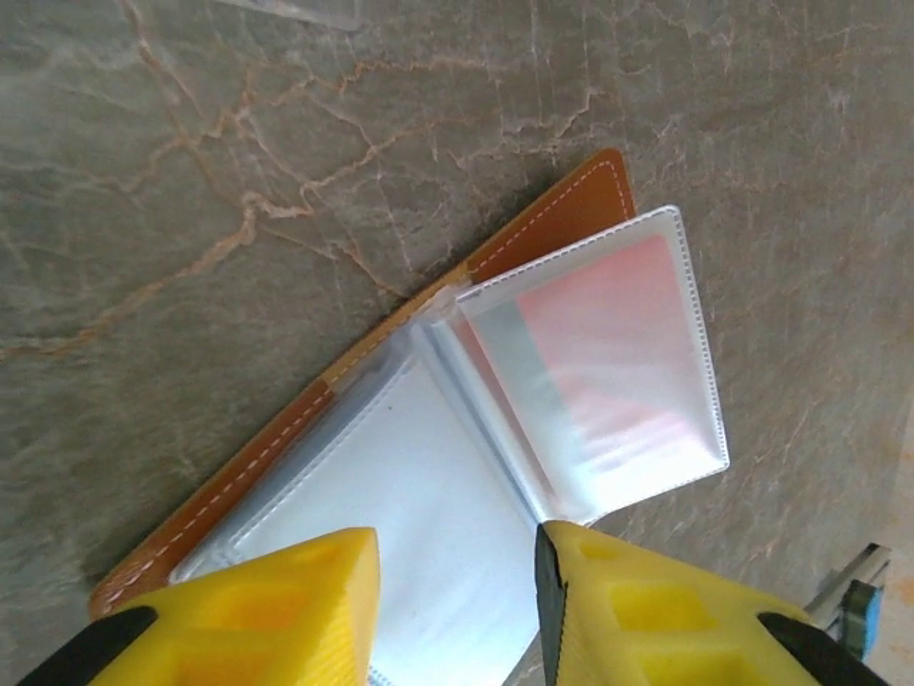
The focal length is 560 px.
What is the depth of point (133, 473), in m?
0.101
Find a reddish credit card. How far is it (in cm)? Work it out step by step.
Position in the image: (614, 329)
Edge pixels: (515, 412), (694, 340)
Apparent size = √((694 − 515)² + (412 − 340)²) = 193 px
Physical size ≈ 4.9 cm
Distance = focal length × physical size ÷ apparent size = 560 × 4.9 ÷ 193 = 14.2 cm
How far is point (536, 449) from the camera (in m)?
0.155
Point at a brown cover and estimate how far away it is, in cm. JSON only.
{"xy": [549, 229], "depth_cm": 14.6}
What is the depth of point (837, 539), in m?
0.449
